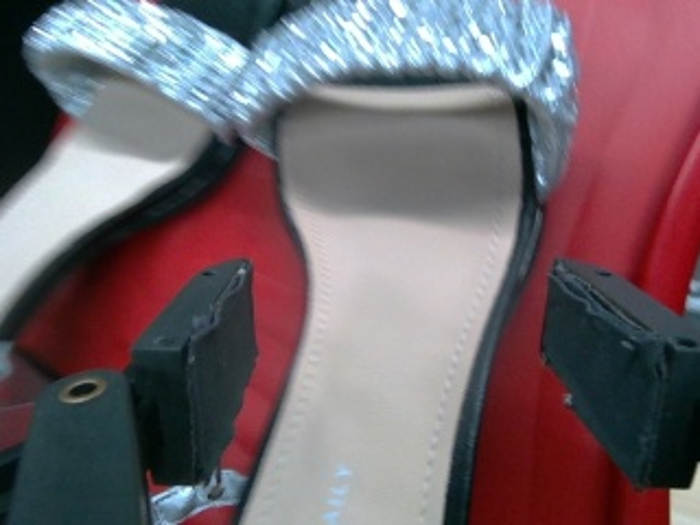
pixel (296, 243) depth value = 16.5 cm
est. distance pixel (296, 243) to pixel (162, 178) = 5.8 cm
closer to camera (pixel (176, 171) vs pixel (650, 475)) = pixel (650, 475)
range to pixel (77, 86) = 20.8 cm
pixel (626, 274) depth (from camera) = 12.8 cm
line length pixel (176, 171) to pixel (650, 475) = 16.7 cm
pixel (191, 248) depth = 18.9 cm
